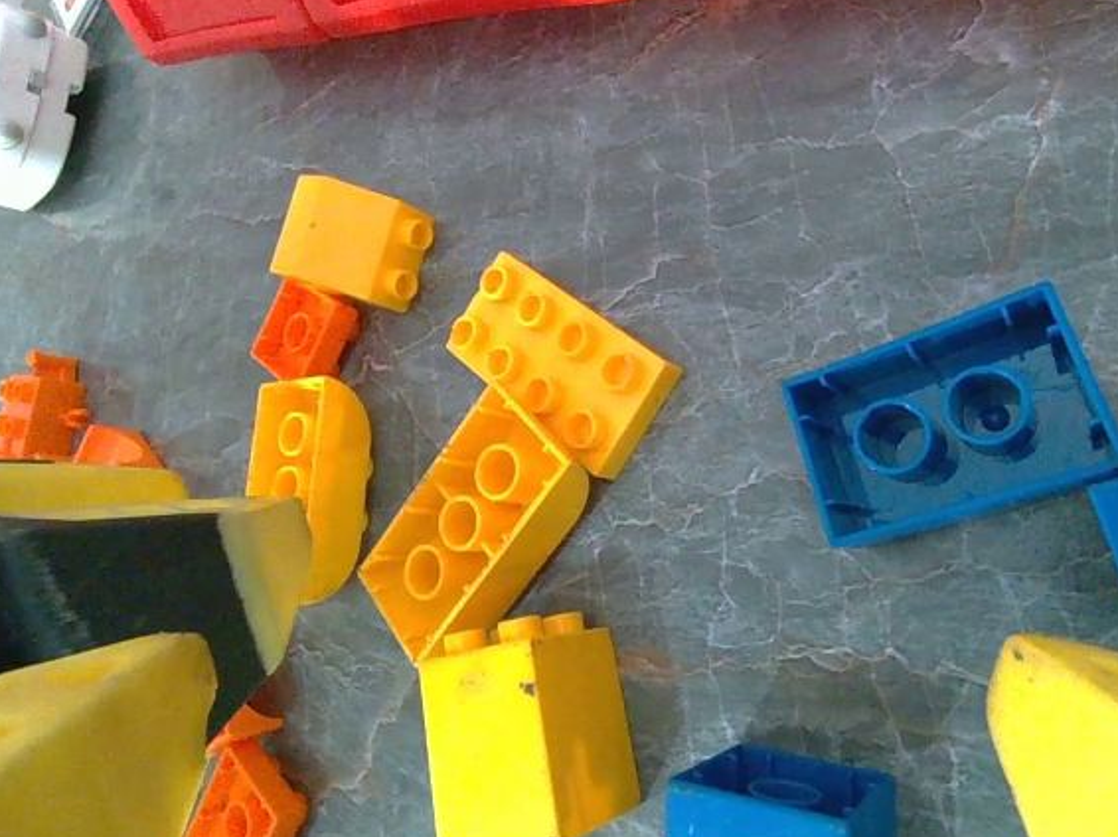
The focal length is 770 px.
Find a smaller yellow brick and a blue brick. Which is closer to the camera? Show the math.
Smaller yellow brick: pixel (352, 241), depth ≈ 22.7 cm
Blue brick: pixel (972, 417), depth ≈ 13.5 cm
Depths: 13.5 < 22.7
Closer to the camera: blue brick
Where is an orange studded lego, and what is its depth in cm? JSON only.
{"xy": [595, 387], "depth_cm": 18.6}
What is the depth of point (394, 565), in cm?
19.6
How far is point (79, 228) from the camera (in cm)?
38.8
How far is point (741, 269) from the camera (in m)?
0.181
